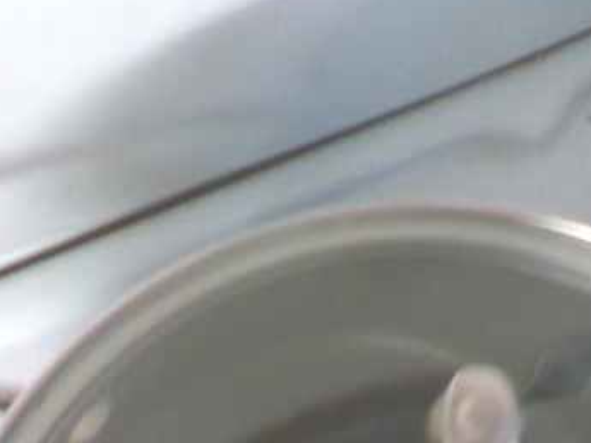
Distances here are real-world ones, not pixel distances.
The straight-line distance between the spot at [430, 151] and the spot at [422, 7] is 5.6 centimeters.
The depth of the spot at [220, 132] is 25.9 centimeters.
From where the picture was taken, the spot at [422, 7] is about 25.3 centimeters away.
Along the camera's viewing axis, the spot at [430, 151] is 29.8 centimeters out.
